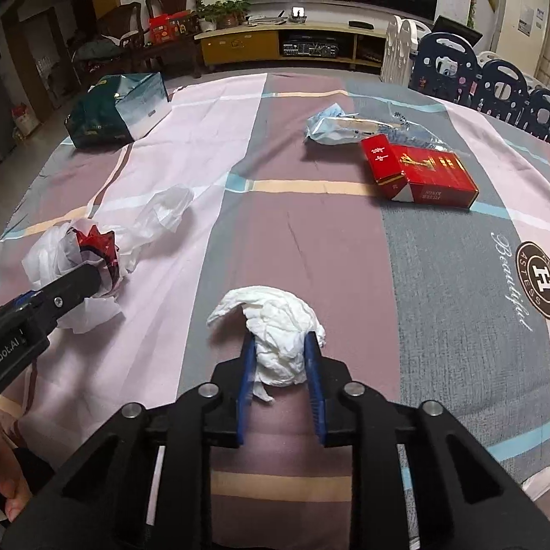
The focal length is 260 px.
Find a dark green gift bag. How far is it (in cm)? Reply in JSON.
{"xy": [117, 109], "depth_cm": 21.3}
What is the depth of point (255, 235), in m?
0.177
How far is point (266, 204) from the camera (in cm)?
19.2
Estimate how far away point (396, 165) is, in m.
0.171
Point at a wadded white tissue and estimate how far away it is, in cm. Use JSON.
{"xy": [282, 313], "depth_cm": 11.9}
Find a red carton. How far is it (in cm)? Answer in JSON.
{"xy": [422, 178], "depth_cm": 17.5}
